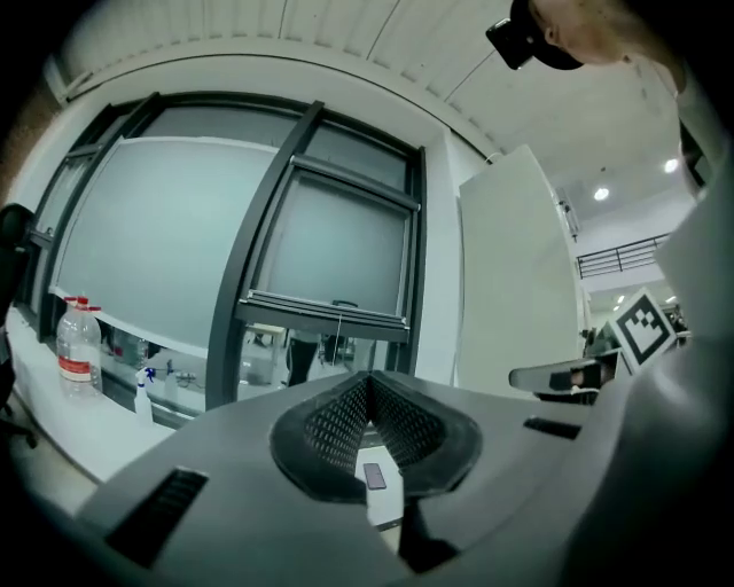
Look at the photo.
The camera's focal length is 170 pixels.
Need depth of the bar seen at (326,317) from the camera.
around 777 mm
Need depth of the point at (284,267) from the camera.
around 798 mm
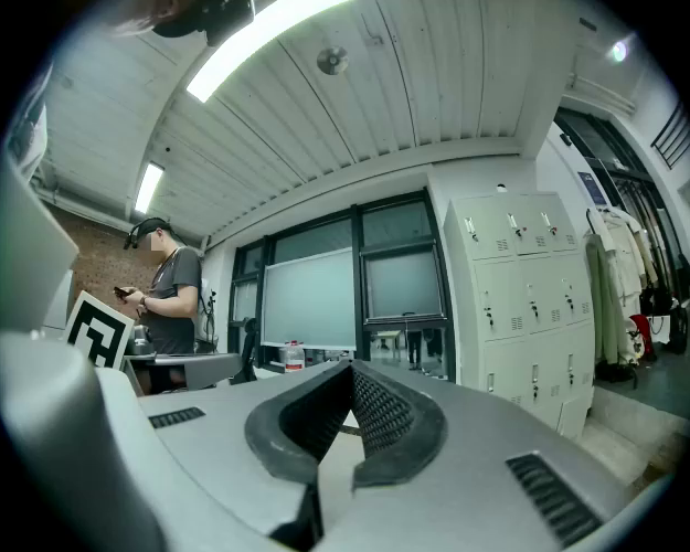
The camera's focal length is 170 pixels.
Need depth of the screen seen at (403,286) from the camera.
around 1712 mm
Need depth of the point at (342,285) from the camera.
around 1990 mm
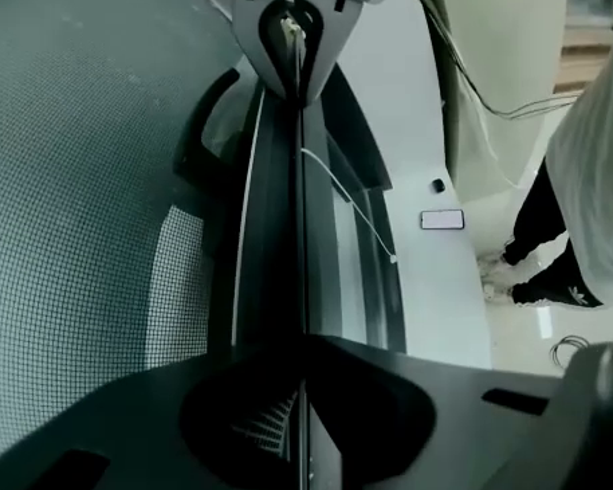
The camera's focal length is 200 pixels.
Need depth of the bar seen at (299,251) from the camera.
around 125 mm
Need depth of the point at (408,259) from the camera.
around 781 mm
